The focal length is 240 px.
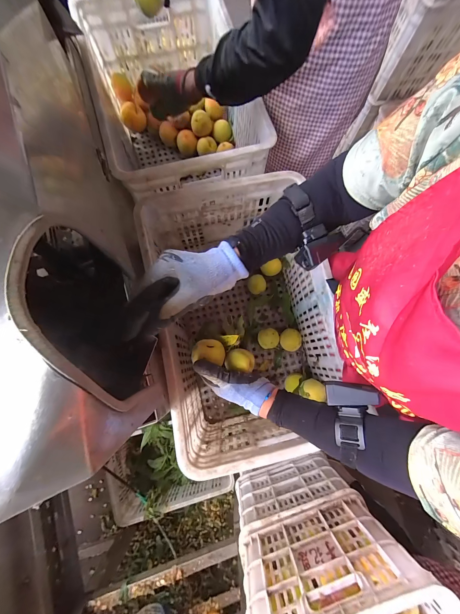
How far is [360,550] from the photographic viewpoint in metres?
0.443

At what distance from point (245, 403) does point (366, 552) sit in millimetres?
412

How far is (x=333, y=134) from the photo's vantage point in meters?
0.608

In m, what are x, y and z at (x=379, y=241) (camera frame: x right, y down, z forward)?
(0.163, -0.070, 0.253)

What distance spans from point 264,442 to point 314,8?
0.691 m

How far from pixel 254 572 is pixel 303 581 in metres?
0.118

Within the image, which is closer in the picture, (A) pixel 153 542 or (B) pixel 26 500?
(B) pixel 26 500

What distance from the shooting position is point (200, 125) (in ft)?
2.564

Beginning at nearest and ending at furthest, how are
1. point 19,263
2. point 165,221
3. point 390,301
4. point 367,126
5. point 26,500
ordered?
point 26,500
point 19,263
point 390,301
point 165,221
point 367,126

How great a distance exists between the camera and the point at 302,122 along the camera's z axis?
0.592 m

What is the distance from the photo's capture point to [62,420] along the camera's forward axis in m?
0.136

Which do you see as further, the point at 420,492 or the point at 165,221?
the point at 165,221

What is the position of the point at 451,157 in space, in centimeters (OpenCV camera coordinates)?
(18.1, -12.0, 19.1)

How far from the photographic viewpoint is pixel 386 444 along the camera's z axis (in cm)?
30.5

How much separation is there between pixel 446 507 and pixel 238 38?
673 millimetres

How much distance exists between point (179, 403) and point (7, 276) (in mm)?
320

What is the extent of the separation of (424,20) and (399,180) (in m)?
1.169

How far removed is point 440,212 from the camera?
18.6 centimetres

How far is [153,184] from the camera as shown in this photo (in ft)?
1.752

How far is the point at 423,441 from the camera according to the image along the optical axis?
227 mm

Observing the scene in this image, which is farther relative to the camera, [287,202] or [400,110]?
[287,202]

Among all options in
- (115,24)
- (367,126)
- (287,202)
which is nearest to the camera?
(287,202)

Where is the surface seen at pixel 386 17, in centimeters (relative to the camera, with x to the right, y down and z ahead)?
(29.2, -53.2, 45.2)
